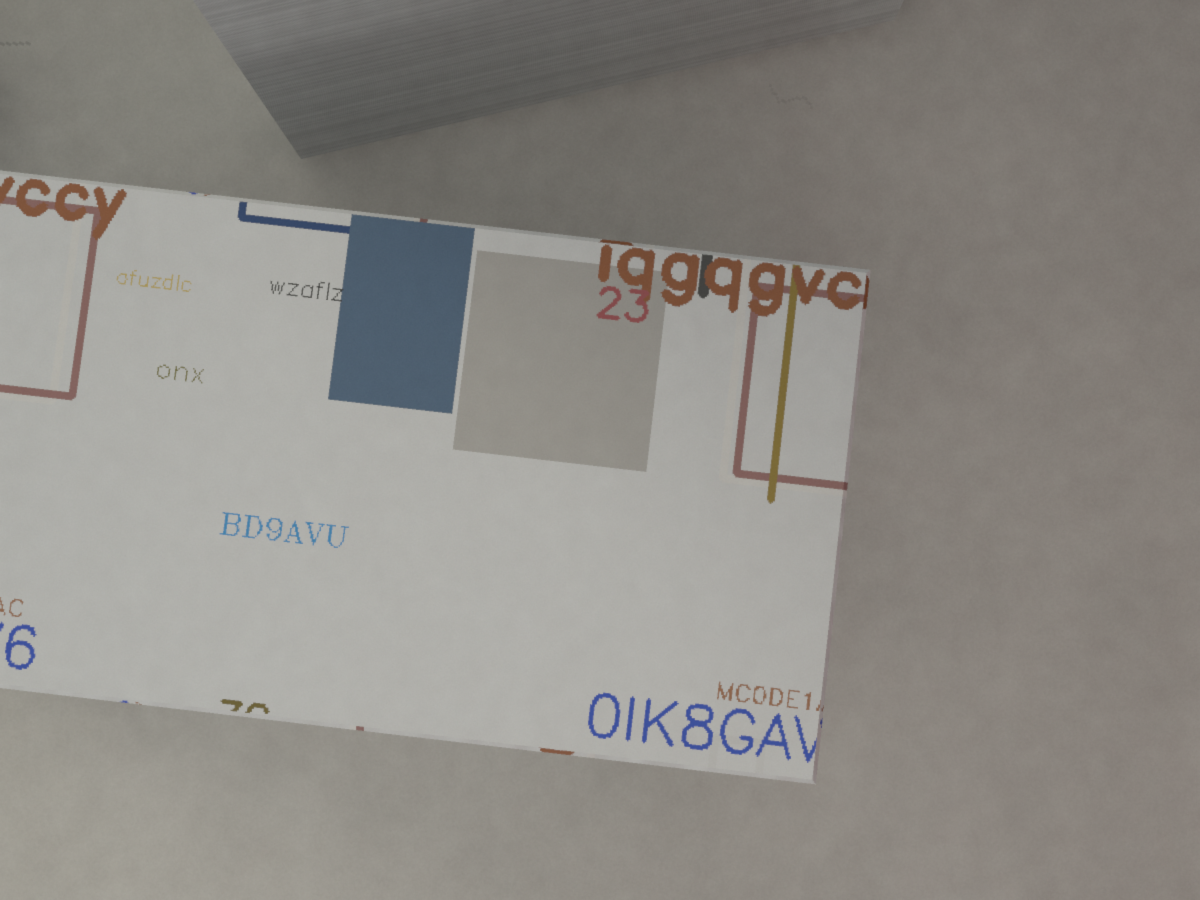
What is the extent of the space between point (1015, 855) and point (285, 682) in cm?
18.0

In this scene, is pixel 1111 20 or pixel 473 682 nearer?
pixel 473 682

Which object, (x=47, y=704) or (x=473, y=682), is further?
(x=47, y=704)

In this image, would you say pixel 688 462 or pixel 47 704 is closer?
pixel 688 462

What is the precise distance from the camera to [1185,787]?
0.45 m

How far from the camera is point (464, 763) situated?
1.485 ft

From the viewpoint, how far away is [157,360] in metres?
0.37

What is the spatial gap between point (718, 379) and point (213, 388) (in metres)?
0.09

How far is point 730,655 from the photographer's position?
363mm

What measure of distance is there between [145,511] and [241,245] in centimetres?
5.2

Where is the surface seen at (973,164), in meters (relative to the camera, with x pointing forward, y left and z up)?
(0.463, -0.086, 0.066)

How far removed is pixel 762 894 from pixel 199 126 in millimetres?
218

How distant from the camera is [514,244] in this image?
0.37 metres

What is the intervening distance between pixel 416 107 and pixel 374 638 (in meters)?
0.13

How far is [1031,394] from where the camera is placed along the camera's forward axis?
0.46 meters

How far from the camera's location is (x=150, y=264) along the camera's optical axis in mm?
370

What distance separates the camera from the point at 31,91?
46.6cm

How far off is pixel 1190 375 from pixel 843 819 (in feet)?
0.42

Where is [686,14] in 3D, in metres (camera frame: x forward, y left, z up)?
(0.419, -0.018, 0.091)

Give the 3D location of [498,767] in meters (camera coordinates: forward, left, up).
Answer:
(0.453, 0.023, -0.072)

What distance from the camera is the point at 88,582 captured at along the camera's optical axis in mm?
365
